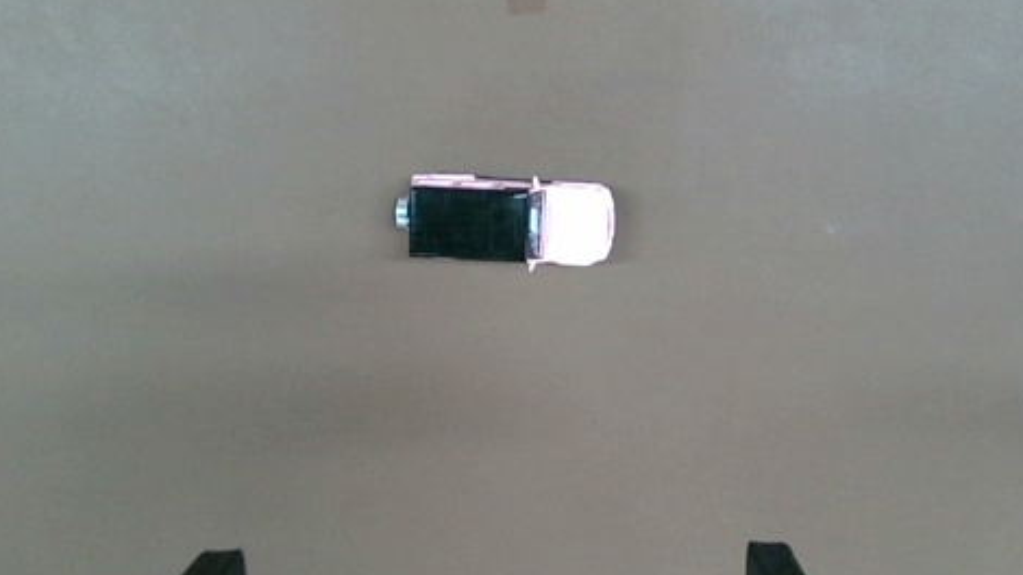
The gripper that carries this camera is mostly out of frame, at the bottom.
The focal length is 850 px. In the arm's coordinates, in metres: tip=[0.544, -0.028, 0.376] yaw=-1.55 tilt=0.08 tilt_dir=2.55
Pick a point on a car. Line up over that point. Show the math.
Car: pixel (458, 216)
Where the gripper would land: (564, 256)
Error right in the picture ≈ -0.061 m
Error up in the picture ≈ 0.026 m
Picture right, in the arm's axes = (cos(yaw), sin(yaw)) = (cos(-1.55), sin(-1.55)) = (0.021, -1.000)
Picture up, in the arm's axes = (-sin(yaw), cos(yaw)) = (1.000, 0.021)
Move = error right · picture right + error up · picture up = -0.061 · (0.021, -1.000) + 0.026 · (1.000, 0.021) = (0.025, 0.062) m
Target = tip + move = (0.544, -0.028) + (0.025, 0.062) = (0.569, 0.034) m
Distance to move = √(0.025² + 0.062²) = 0.067 m
Lined up before the move (within 0.02 m)? 0.067 ≥ 0.02, so no
